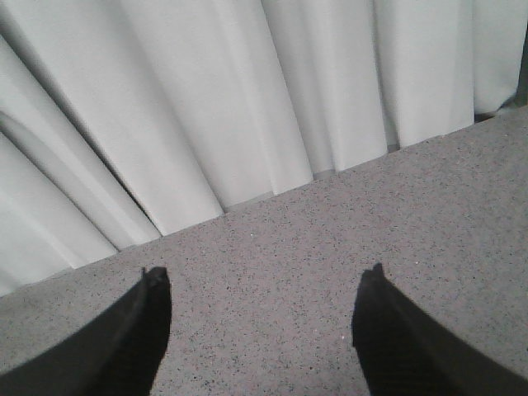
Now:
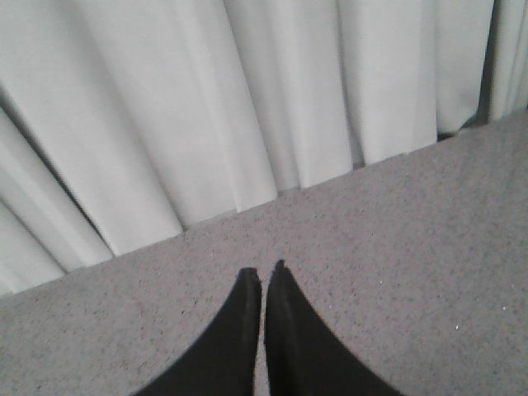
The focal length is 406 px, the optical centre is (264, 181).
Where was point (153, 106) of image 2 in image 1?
[197, 96]
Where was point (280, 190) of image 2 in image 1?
[315, 174]
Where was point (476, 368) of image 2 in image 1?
[509, 345]
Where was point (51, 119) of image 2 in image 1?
[107, 111]
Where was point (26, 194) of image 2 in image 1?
[84, 180]
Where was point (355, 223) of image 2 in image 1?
[391, 206]
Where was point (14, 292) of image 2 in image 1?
[74, 267]
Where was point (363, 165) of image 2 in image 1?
[398, 148]
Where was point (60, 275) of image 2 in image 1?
[114, 252]
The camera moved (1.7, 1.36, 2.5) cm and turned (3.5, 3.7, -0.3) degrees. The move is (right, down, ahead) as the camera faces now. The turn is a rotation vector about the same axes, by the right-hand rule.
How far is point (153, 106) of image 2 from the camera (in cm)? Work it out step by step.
Match in image 1: (197, 96)
Lens distortion: small
With the camera's turn undone = (197, 96) rotated by (-3.5, -3.7, 0.3) degrees = (171, 120)
Disparity in x = 171 - 153 = 18 px
Pixels from centre = 171 - 264 = -93 px
Depth = (focal length × move right - pixels from centre × move ahead) / disparity = (406 × 1.7 - (-93) × 2.5) / 18 = (690.2 - (-232.5)) / 18 = 922.7 / 18 = 51.3 cm
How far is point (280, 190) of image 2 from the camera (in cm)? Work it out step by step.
Match in image 1: (315, 174)
Lens distortion: small
With the camera's turn undone = (315, 174) rotated by (-3.5, -3.7, 0.3) degrees = (289, 199)
Disparity in x = 289 - 280 = 9 px, too small to triangulate
Depth by eye ≈ 65.7 cm
